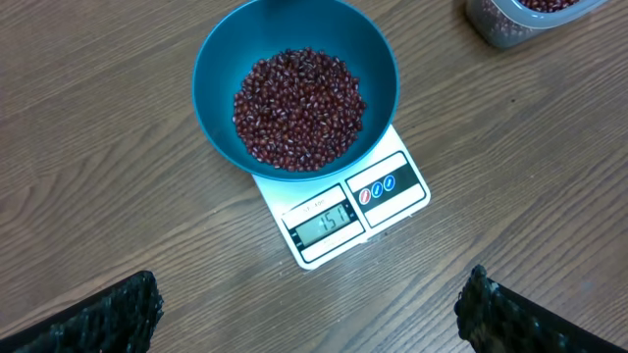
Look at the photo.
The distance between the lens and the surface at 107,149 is 35.2 centimeters.
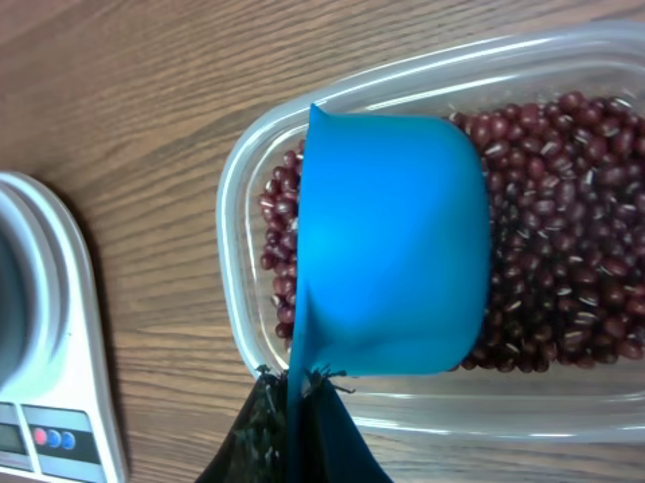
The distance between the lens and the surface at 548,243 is 15.2 centimeters.
